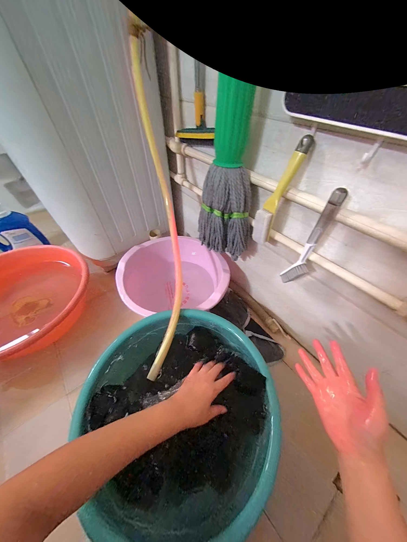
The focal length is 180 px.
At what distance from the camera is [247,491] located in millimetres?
316

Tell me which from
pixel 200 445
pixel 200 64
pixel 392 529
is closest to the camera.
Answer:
pixel 392 529

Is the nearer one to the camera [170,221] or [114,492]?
[114,492]

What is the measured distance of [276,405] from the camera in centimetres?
38.7

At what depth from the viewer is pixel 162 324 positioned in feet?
1.724

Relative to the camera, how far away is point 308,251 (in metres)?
0.402

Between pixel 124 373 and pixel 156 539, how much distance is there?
0.854ft

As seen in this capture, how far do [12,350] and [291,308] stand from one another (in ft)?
2.712

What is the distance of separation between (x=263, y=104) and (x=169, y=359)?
0.617 m

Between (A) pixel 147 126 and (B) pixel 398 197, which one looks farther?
(A) pixel 147 126

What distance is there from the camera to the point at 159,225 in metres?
0.828

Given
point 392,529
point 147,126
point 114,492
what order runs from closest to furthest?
point 392,529 < point 114,492 < point 147,126

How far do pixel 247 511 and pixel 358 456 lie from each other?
0.210 m

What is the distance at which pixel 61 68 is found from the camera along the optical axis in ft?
1.298

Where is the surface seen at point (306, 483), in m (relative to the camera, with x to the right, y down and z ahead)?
(0.253, 0.525, 0.443)

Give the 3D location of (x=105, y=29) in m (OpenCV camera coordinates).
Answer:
(-0.221, -0.543, 0.404)

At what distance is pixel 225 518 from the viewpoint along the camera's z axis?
299 mm

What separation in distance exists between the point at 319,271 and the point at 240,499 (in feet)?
1.584

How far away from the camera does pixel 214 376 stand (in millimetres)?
390

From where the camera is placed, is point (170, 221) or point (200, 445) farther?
point (170, 221)

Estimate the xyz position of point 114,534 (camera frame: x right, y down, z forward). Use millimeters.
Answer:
(-134, 395, 270)

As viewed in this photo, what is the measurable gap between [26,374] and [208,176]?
87.7cm

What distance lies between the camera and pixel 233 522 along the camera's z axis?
0.296 meters
